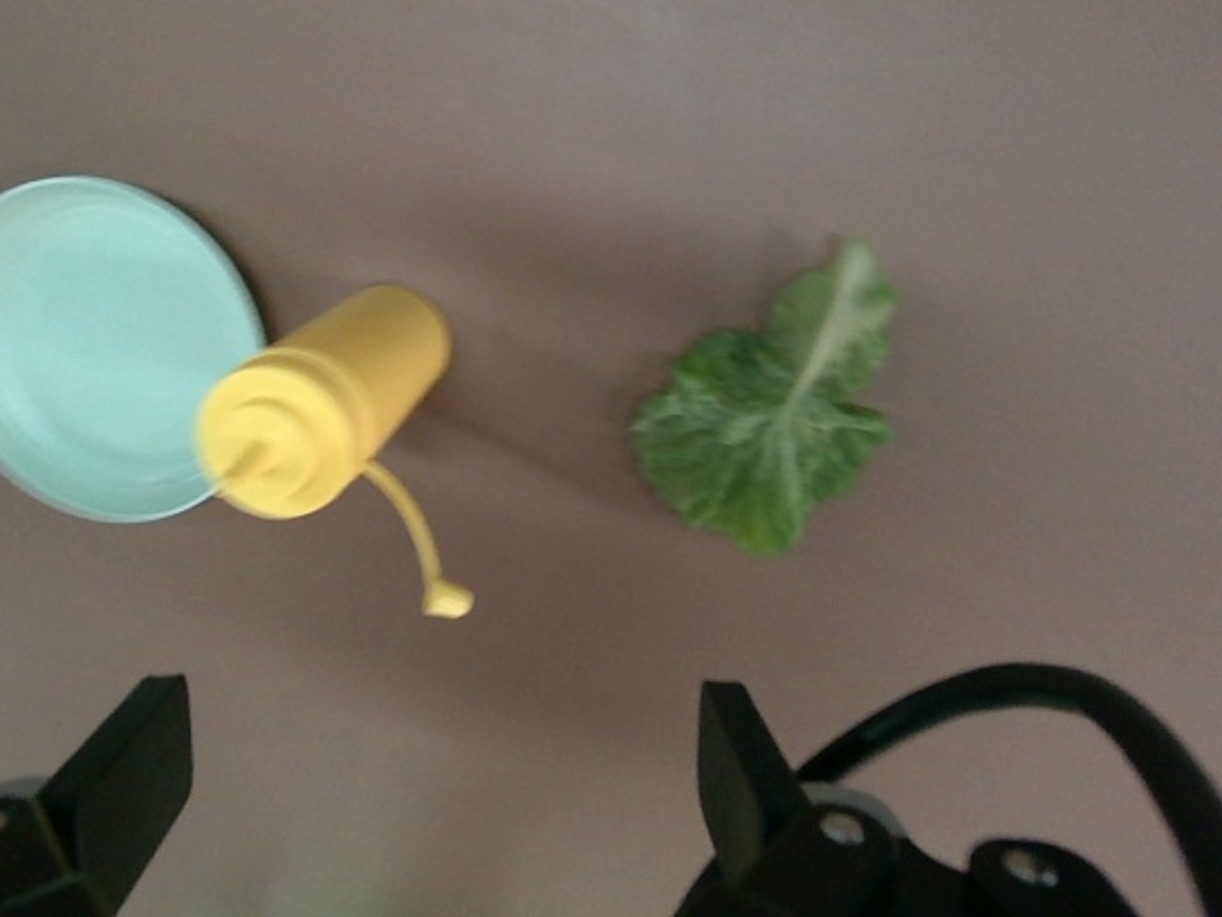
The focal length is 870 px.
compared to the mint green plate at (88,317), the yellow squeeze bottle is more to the right in this shot.
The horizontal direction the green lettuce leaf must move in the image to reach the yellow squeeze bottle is left.
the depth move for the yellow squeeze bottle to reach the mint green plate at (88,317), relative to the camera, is farther
